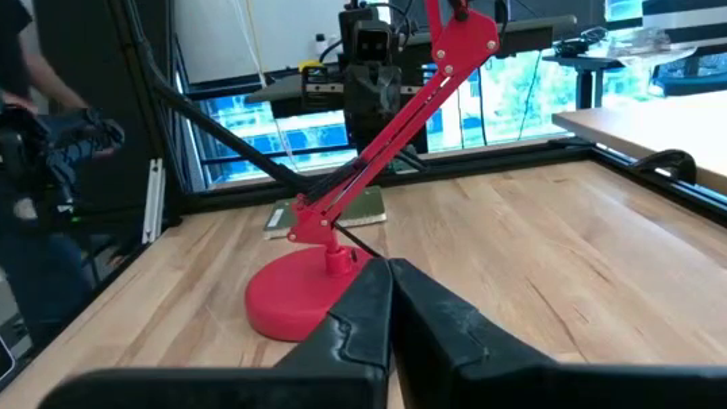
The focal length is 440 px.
**The spot at <510, 147> and the spot at <724, 400>: which of them is farther from the lens?
[A] the spot at <724, 400>
[B] the spot at <510, 147>**
B

**What depth would a depth sensor at the camera report for the spot at <546, 263>?
[A] 727 mm
[B] 460 mm**
B

**Looking at this photo, what's the depth of the spot at <660, 143>?
[A] 749 mm
[B] 1367 mm**
A

**Judging from the image, how far is the spot at <660, 143> from the spot at <703, 116>?
[A] 96 mm
[B] 144 mm
[C] 217 mm
[D] 326 mm**
C

**Can you tell how far the spot at <274, 193> is from the camera?
[A] 469 mm
[B] 280 mm
[C] 167 mm
[D] 788 mm**
D

